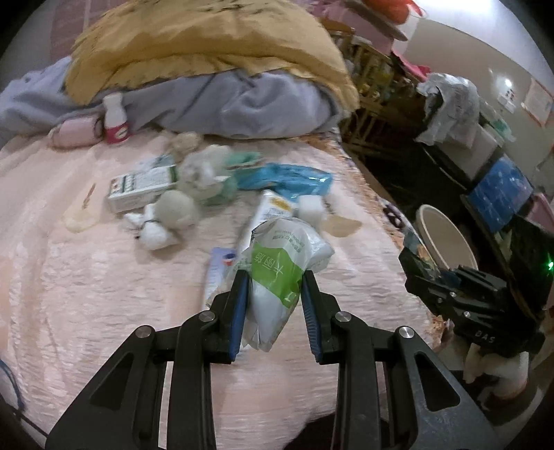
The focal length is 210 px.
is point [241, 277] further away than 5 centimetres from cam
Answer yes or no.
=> Yes
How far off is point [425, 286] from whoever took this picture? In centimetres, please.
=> 15 centimetres
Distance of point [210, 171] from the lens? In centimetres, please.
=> 22 centimetres
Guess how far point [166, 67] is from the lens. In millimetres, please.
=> 275 millimetres
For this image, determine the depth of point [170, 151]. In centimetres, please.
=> 31 centimetres
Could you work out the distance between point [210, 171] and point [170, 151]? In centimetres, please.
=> 15 centimetres
